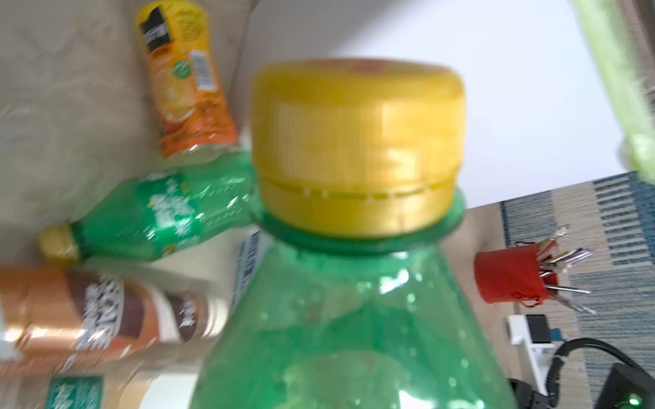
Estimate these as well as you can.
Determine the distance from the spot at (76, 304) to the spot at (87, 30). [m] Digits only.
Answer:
0.225
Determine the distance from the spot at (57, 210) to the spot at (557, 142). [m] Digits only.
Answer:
0.386
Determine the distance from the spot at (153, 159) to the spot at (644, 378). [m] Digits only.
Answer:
0.511
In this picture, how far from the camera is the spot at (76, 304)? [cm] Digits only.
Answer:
22.4
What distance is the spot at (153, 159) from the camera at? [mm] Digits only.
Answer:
330
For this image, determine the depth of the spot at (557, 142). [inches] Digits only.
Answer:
10.9
